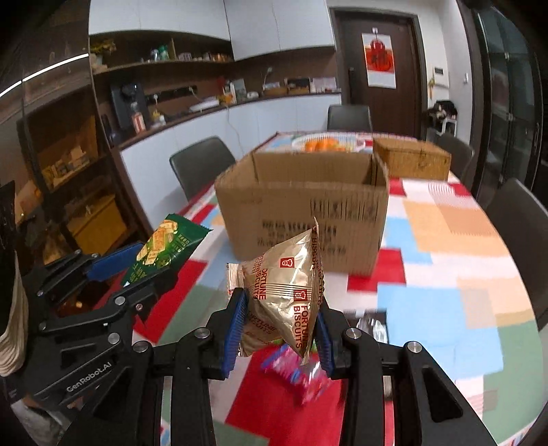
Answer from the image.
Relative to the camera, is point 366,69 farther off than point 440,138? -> Yep
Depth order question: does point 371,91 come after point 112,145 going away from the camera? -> Yep
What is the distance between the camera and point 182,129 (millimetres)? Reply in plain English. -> From the lens, point 182,129 is about 1109 millimetres away.
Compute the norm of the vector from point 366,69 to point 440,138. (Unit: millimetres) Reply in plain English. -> A straight line from point 366,69 to point 440,138 would be 1658 millimetres long.
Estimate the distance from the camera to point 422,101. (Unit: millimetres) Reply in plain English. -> The camera is separated from point 422,101 by 1517 millimetres.
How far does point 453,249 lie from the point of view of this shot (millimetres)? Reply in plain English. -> As far as I can tell, point 453,249 is 308 millimetres from the camera.
